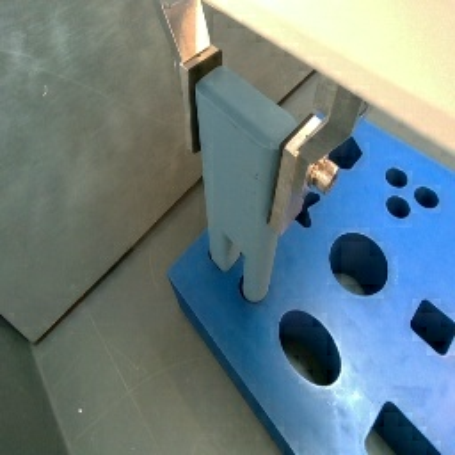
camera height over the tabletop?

24.4 cm

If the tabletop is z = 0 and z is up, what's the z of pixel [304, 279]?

4.9 cm

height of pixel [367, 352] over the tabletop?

4.9 cm

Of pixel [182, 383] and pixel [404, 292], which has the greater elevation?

pixel [404, 292]

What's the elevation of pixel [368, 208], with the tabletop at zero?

4.9 cm

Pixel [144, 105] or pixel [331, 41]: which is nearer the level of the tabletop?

pixel [144, 105]

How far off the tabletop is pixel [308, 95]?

0.0 cm

